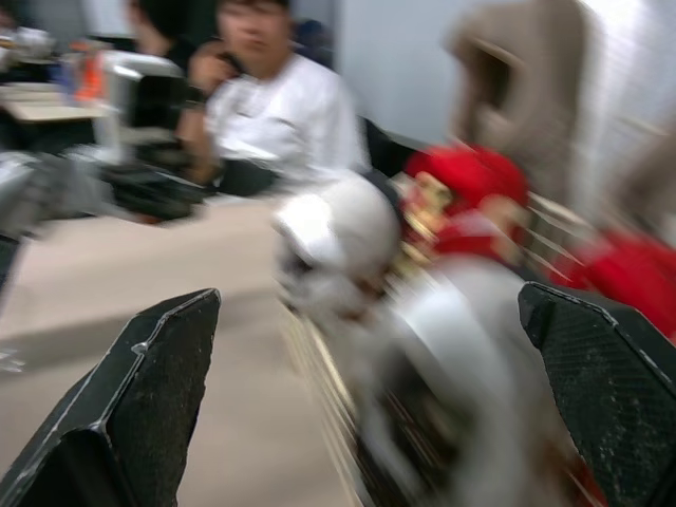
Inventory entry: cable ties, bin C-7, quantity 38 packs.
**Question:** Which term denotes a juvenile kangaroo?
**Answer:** A joey

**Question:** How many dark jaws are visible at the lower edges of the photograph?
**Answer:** There are two dark jaws visible at the lower edges.

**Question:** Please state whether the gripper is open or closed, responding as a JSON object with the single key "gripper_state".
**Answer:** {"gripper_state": "open"}

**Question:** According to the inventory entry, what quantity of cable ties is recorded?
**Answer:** The recorded quantity of cable ties is 38 packs.

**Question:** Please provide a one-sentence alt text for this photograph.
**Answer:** A motion-blurred view over a beige tabletop shows red and whitish-silver objects in a container, with a seated person in the background.

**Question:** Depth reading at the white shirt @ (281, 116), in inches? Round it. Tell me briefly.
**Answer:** Maybe 39 inches.

